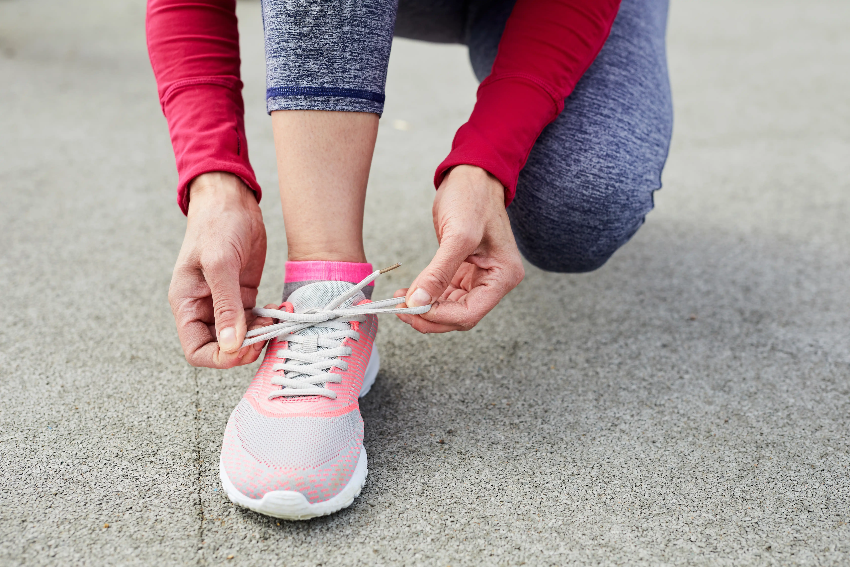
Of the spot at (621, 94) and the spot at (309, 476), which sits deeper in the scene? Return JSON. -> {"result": "spot at (621, 94)"}
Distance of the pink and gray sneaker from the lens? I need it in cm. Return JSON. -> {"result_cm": 59.3}
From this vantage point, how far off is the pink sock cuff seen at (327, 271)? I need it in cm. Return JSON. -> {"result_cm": 62.6}
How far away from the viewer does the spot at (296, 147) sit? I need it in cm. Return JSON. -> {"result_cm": 62.3}
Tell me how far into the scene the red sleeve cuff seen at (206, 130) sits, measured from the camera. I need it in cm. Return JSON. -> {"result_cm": 63.2}
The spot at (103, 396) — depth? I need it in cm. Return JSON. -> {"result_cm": 68.5}
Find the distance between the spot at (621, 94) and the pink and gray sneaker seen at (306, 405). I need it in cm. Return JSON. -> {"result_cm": 40.7}
